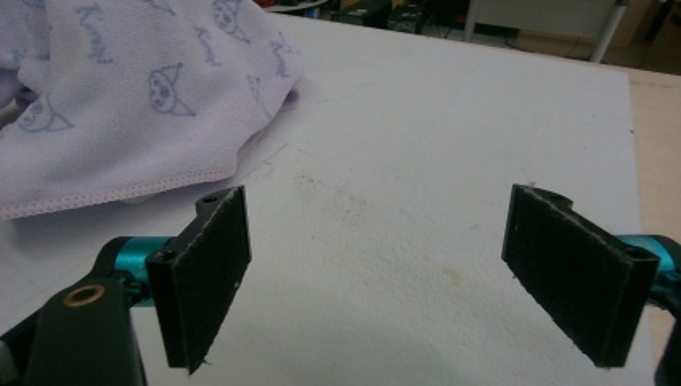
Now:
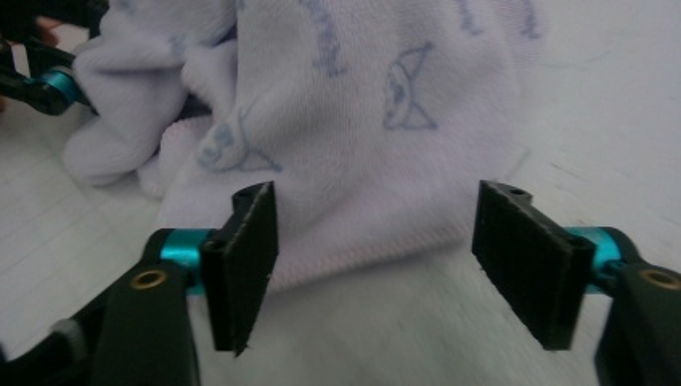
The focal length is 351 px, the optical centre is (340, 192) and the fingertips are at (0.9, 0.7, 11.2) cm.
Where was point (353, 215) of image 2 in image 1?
[132, 163]
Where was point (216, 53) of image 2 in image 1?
[46, 64]
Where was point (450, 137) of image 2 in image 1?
[205, 121]
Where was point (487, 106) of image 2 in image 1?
[228, 105]
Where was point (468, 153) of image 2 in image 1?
[216, 130]
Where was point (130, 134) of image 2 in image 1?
out of view
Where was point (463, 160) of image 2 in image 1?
[213, 133]
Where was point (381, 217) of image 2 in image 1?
[153, 165]
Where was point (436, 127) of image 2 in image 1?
[194, 115]
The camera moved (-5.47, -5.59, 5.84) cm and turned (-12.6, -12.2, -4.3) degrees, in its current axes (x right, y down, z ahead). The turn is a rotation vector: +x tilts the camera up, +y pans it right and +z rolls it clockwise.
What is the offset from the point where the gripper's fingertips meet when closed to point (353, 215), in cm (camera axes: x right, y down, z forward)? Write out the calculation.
Same point in image 1: (132, 163)
Lens distortion: small
Corrected for the turn = (132, 163) rotated by (12.6, 12.2, 4.3) degrees = (222, 77)
Parallax in y = 77 - 215 = -138 px
Pixels from centre = 77 - 192 = -115 px
Depth = (focal length · move down - pixels from centre · move ahead) / parallax = (351 · (-5.59) - (-115) · 5.84) / (-138) = (-1962.09 - (-671.6)) / (-138) = -1290.49 / (-138) = 9.4 cm
Right of the camera = (x - centre x) · depth / focal length = (353 - 340) · 9.4 / 351 = 0.3 cm
Down from the camera = (y - centre y) · depth / focal length = (215 - 192) · 9.4 / 351 = 0.6 cm
Offset = (right, down, depth) - fingertips = (0.3, 0.6, 9.4) - (0.9, 0.7, 11.2) = (-0.6, -0.1, -1.8) cm
If I closed now, would that point be between the fingertips? yes
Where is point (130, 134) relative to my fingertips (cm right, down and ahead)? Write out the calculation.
Same point in image 1: out of view, so can't triangulate
Depth ≈ 15.1 cm
Right of the camera = (x - centre x) · depth / focal length = (130 - 340) · 15.1 / 351 = -9.0 cm
Down from the camera = (y - centre y) · depth / focal length = (134 - 192) · 15.1 / 351 = -2.5 cm
Offset = (right, down, depth) - fingertips = (-9.0, -2.5, 15.1) - (0.9, 0.7, 11.2) = (-9.9, -3.2, 3.9) cm
If I closed now, would that point be between the fingertips? no
